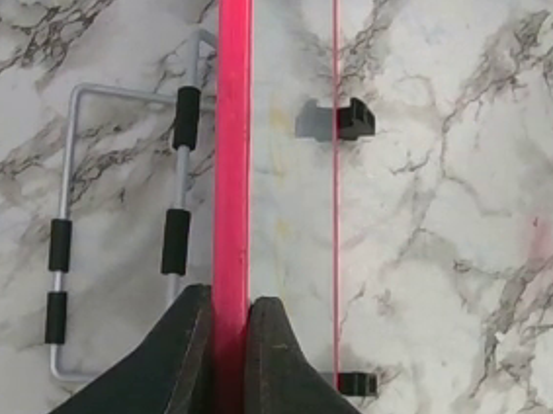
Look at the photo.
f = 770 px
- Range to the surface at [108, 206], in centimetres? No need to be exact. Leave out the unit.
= 40
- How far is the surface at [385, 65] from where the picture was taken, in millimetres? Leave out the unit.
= 486
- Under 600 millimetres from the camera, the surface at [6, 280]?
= Yes
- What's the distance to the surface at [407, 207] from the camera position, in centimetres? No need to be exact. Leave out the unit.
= 48
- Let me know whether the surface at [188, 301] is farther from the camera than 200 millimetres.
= No
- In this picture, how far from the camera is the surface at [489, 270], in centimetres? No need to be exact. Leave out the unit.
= 49
